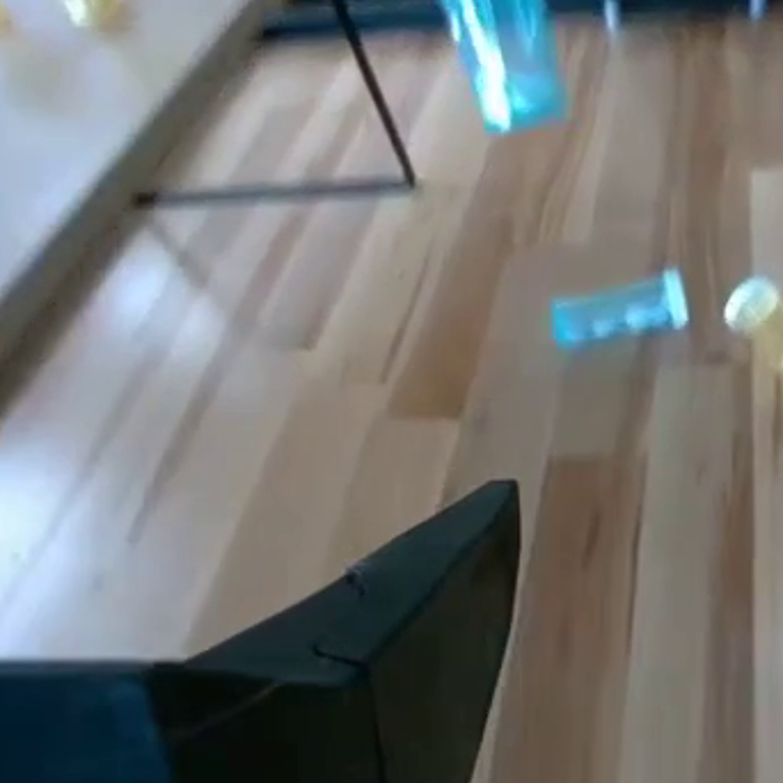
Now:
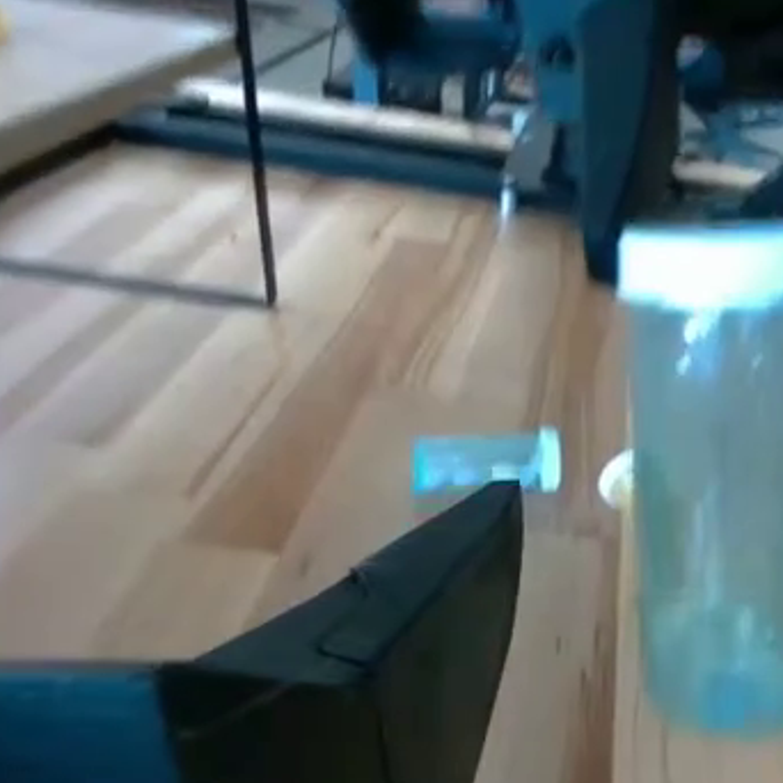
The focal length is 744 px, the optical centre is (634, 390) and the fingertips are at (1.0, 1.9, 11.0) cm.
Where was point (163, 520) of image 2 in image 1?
[368, 406]
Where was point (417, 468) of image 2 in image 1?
[558, 325]
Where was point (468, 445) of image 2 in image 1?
[600, 296]
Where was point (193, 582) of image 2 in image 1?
[401, 452]
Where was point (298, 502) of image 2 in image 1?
[467, 371]
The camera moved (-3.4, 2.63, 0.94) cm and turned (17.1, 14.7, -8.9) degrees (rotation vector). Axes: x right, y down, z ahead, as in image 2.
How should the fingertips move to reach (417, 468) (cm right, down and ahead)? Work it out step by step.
In image 1: (558, 325)
Lens distortion: small
Corrected for the turn = (558, 325) rotated by (-17.1, -14.7, 8.9) degrees = (346, 525)
Disparity in x = 346 − 417 = -71 px
Pixels from centre = 346 − 634 = -288 px
Depth = (focal length × move right − pixels from centre × move ahead) ÷ disparity = (744 × (-3.4) − (-288) × 0.94) ÷ (-71) = (-2529.6 − (-270.72)) ÷ (-71) = -2258.88 ÷ (-71) = 31.8 cm
Right of the camera = (x − centre x) × depth ÷ focal length = (417 − 634) × 31.8 ÷ 744 = -9.3 cm
Down from the camera = (y − centre y) × depth ÷ focal length = (468 − 390) × 31.8 ÷ 744 = 3.3 cm
From the fingertips = (right, down, depth) − fingertips = (-9.3, 3.3, 31.8) − (1.0, 1.9, 11.0) = (-10.3, 1.4, 20.8) cm
Between the fingers? no
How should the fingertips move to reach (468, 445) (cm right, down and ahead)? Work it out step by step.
In image 1: (600, 296)
Lens distortion: small
Corrected for the turn = (600, 296) rotated by (-17.1, -14.7, 8.9) degrees = (399, 501)
Disparity in x = 399 − 468 = -69 px
Pixels from centre = 399 − 634 = -235 px
Depth = (focal length × move right − pixels from centre × move ahead) ÷ disparity = (744 × (-3.4) − (-235) × 0.94) ÷ (-69) = (-2529.6 − (-220.9)) ÷ (-69) = -2308.7 ÷ (-69) = 33.5 cm
Right of the camera = (x − centre x) × depth ÷ focal length = (468 − 634) × 33.5 ÷ 744 = -7.5 cm
Down from the camera = (y − centre y) × depth ÷ focal length = (445 − 390) × 33.5 ÷ 744 = 2.5 cm
From the fingertips = (right, down, depth) − fingertips = (-7.5, 2.5, 33.5) − (1.0, 1.9, 11.0) = (-8.5, 0.6, 22.5) cm
Between the fingers? no
